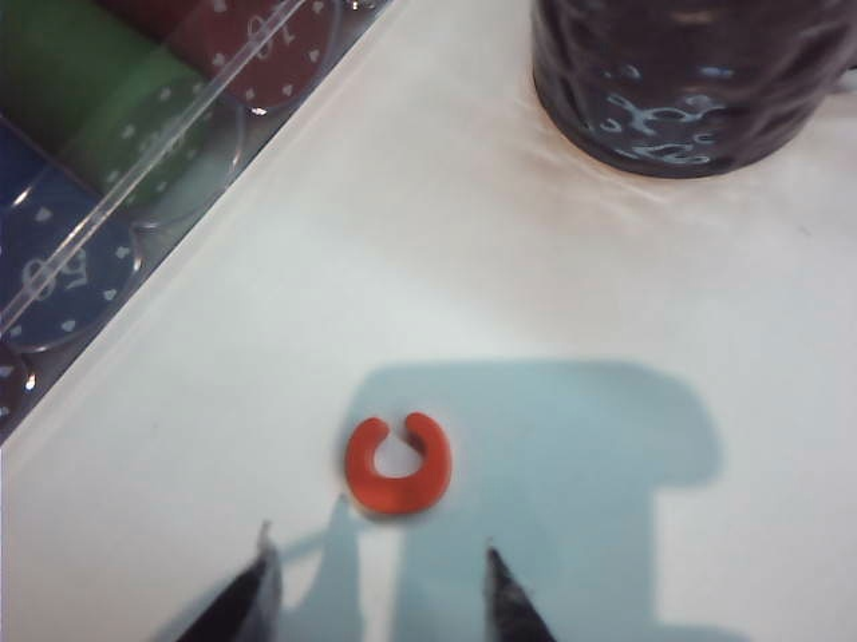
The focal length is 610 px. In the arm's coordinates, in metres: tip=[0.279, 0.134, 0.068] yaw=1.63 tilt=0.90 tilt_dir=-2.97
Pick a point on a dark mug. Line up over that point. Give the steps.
Dark mug: pixel (690, 80)
Going straight down, the gripper lands at: (422, 550)
Offset right in the image ≈ 0.056 m
Offset up in the image ≈ 0.086 m
Image right, in the arm's axes = (cos(yaw), sin(yaw)) = (cos(1.63), sin(1.63)) = (-0.059, 0.998)
Image up, in the arm's axes = (-sin(yaw), cos(yaw)) = (-0.998, -0.059)
Move = offset right × image right + offset up × image up = 0.056 × (-0.059, 0.998) + 0.086 × (-0.998, -0.059) = (-0.089, 0.051) m
Target = tip + move = (0.279, 0.134) + (-0.089, 0.051) = (0.190, 0.185) m
Distance to move = √((-0.089)² + 0.051²) = 0.103 m
Lined up before the move (within 0.02 m)? 0.103 ≥ 0.02, so no
